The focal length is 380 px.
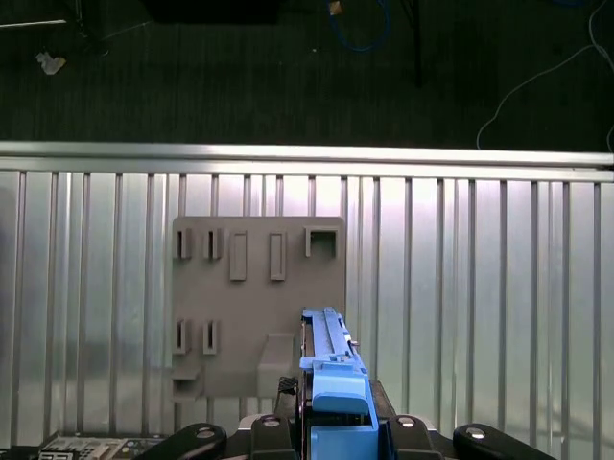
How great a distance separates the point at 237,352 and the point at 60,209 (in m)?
0.279

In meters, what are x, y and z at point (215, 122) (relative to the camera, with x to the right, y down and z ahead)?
(-0.302, -0.371, 1.246)

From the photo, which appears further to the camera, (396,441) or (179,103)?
(179,103)

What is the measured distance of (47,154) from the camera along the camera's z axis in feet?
1.519

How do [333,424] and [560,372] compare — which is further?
[560,372]

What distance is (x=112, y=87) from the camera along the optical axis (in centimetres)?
124.8

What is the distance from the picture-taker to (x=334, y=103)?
4.128 ft

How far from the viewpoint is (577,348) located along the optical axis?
0.471 metres

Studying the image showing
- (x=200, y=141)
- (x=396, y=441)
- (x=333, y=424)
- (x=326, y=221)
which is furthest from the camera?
(x=200, y=141)

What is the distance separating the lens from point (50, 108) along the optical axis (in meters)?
1.247

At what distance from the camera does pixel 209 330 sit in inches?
17.37

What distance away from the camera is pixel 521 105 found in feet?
4.224

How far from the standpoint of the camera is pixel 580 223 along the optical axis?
1.553 ft

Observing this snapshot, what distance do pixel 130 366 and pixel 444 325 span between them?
38.8 cm

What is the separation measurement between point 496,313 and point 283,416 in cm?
43.3

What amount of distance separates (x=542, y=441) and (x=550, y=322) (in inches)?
5.85

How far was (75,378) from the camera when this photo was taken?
45.9cm

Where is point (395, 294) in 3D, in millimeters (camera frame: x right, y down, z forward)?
(109, 74, 467)

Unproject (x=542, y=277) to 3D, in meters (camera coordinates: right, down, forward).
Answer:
(0.295, 0.054, 0.471)

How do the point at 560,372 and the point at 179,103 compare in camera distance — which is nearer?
the point at 560,372

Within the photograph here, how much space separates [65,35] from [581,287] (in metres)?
1.570

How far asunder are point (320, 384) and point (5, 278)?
0.505 m

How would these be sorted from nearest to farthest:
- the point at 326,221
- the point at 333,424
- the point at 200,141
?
the point at 333,424, the point at 326,221, the point at 200,141
